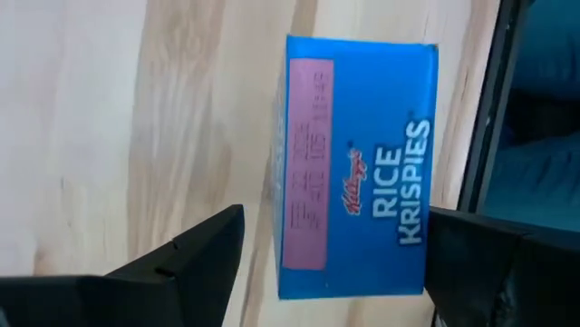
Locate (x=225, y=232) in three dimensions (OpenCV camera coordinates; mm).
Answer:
(-20, 20, 86)

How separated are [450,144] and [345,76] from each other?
0.179 m

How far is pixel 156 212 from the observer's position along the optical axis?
0.189 metres

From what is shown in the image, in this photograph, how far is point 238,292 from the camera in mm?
205

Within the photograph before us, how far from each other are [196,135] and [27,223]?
0.114 m

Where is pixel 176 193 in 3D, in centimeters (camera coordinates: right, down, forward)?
(-7.5, 1.8, 18.9)

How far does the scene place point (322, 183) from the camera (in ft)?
0.239

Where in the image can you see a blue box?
[355, 168]

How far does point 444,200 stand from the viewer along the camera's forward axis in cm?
22.1

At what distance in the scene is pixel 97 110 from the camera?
17.6 cm

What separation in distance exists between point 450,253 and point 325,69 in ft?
0.184

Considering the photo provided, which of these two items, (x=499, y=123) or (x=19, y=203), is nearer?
(x=19, y=203)

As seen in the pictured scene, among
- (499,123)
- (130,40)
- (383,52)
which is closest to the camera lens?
(383,52)

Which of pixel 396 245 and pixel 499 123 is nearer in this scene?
pixel 396 245

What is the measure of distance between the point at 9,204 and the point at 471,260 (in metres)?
0.236

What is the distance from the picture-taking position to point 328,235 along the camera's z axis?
0.244ft

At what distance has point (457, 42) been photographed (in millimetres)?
207

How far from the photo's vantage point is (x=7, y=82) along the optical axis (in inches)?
6.54
